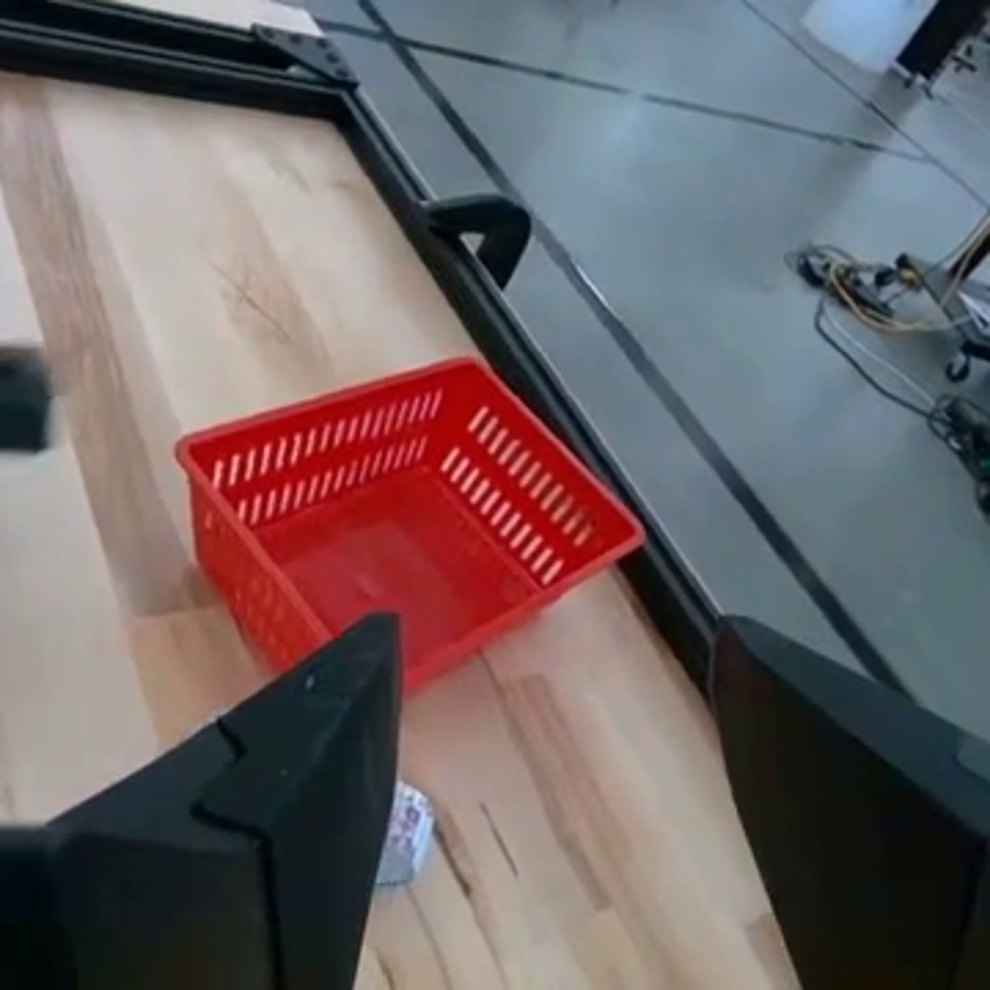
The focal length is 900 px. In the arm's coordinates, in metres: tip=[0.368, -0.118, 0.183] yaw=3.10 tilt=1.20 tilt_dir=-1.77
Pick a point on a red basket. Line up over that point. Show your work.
Red basket: pixel (391, 499)
Going straight down, the gripper lands: below the picture
Offset right in the picture ≈ 0.026 m
Offset up in the picture ≈ 0.223 m
Picture right, in the arm's axes = (cos(yaw), sin(yaw)) = (cos(3.10), sin(3.10)) = (-0.999, 0.042)
Picture up, in the arm's axes = (-sin(yaw), cos(yaw)) = (-0.042, -0.999)
Move = offset right × picture right + offset up × picture up = 0.026 × (-0.999, 0.042) + 0.223 × (-0.042, -0.999) = (-0.035, -0.222) m
Target = tip + move = (0.368, -0.118) + (-0.035, -0.222) = (0.333, -0.340) m
Distance to move = √((-0.035)² + (-0.222)²) = 0.225 m
Lined up to begin with (within 0.02 m)? 0.225 ≥ 0.02, so no
